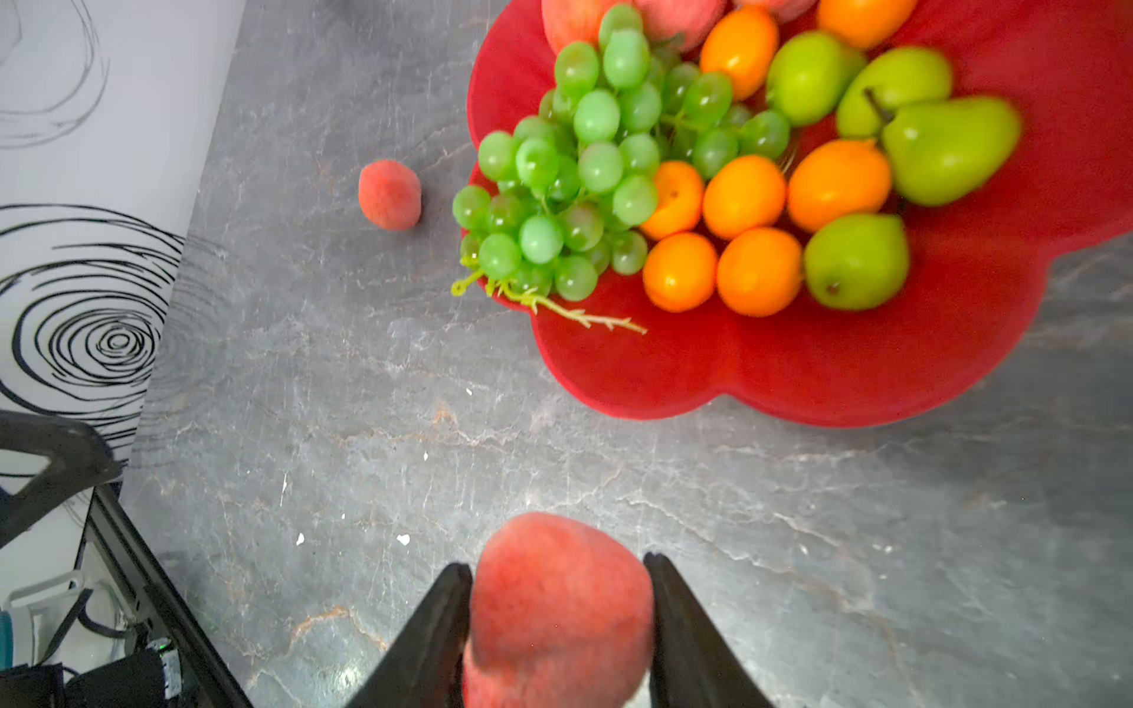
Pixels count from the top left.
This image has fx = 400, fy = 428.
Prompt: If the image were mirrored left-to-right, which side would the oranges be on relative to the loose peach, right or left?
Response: left

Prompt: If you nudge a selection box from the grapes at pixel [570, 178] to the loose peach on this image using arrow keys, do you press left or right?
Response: left

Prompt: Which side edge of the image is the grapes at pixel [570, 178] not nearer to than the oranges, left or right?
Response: right

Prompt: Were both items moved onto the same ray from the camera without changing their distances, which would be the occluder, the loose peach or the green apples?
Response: the green apples

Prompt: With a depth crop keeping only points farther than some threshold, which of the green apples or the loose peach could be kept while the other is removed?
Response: the loose peach

